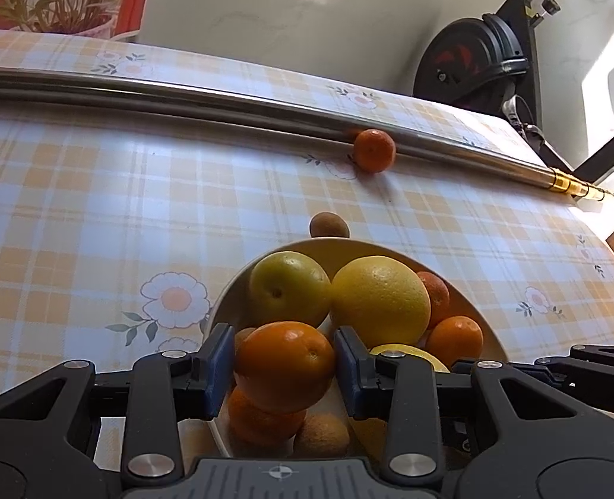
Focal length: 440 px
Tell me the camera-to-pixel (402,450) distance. Estimated at 0.067 metres.
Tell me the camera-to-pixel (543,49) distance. Estimated at 1.255 metres.
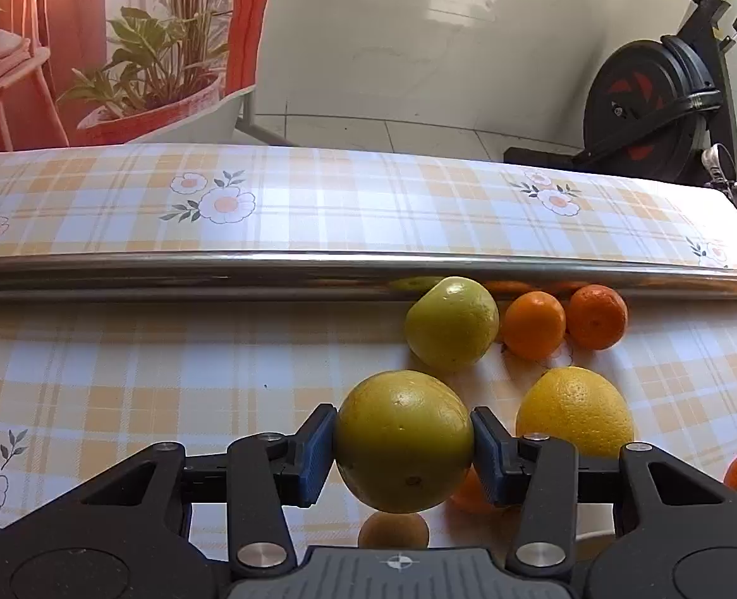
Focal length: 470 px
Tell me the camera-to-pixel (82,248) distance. Estimated at 0.263 metres.
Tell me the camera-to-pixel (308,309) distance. Estimated at 0.261 metres.
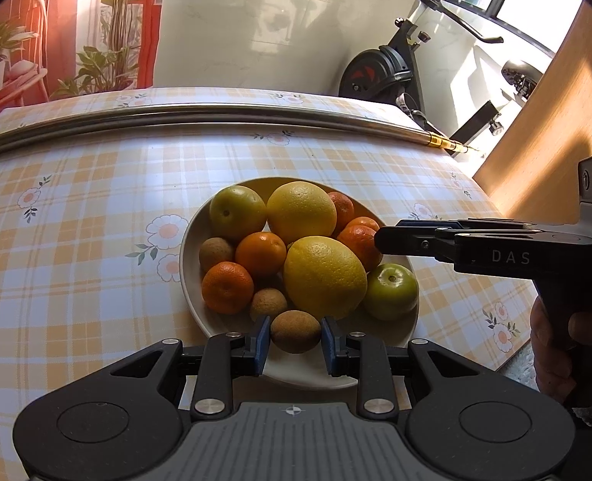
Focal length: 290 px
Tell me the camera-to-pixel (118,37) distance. Estimated at 0.672 metres.
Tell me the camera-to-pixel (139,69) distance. Estimated at 0.863 metres.
